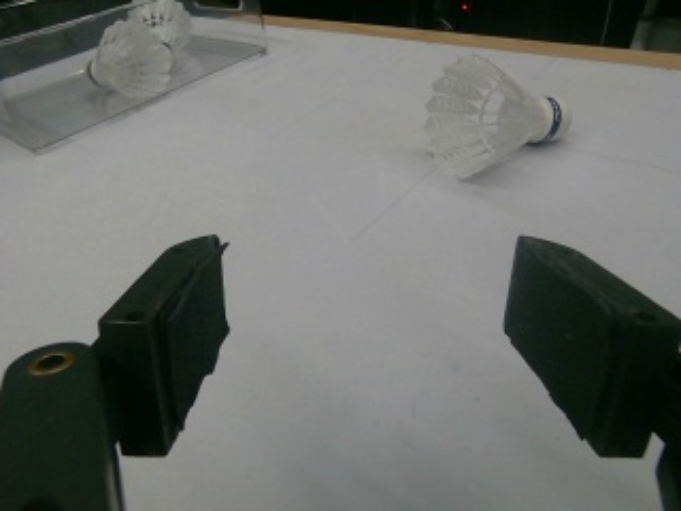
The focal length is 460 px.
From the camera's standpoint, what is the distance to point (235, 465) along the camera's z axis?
0.470 ft

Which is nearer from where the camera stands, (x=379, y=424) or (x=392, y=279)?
(x=379, y=424)

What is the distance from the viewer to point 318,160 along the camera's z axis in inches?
11.39

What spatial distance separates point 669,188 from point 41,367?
0.270 meters

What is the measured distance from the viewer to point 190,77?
1.368ft

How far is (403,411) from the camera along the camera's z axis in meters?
0.152

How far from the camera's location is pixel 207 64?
0.425 meters

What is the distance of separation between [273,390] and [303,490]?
0.123 feet

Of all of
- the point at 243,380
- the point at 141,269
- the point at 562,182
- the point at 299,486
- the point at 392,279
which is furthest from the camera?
the point at 562,182

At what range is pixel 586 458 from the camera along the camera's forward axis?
13.5 centimetres

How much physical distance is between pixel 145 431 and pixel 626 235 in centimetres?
21.2

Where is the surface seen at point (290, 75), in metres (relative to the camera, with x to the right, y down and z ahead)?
(-0.045, -0.162, 0.415)

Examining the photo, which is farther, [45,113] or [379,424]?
[45,113]

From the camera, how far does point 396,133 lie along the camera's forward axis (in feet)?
1.008

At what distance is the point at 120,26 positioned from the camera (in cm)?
34.0

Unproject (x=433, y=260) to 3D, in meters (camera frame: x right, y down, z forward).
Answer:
(0.041, 0.002, 0.208)

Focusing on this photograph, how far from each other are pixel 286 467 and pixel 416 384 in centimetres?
5.1

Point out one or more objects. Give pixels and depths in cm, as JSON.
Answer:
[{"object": "loose shuttlecock", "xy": [490, 113], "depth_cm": 25.4}, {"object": "bare white table", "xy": [326, 320], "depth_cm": 18.6}]
